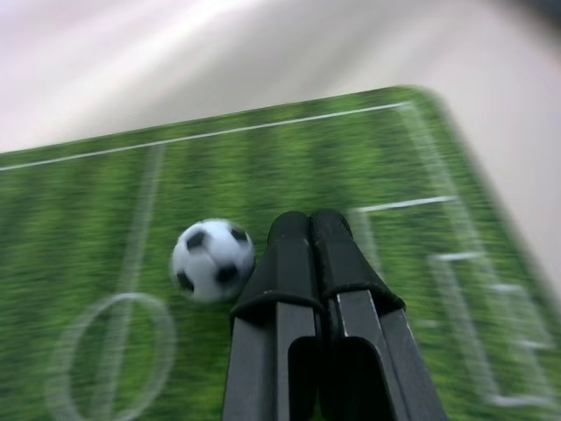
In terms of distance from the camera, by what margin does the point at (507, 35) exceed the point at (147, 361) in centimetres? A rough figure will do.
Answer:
6
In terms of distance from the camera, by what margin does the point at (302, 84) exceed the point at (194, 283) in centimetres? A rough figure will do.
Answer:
7
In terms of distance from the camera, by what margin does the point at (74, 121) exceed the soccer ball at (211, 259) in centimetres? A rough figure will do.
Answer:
9
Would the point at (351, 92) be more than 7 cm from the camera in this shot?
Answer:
Yes.
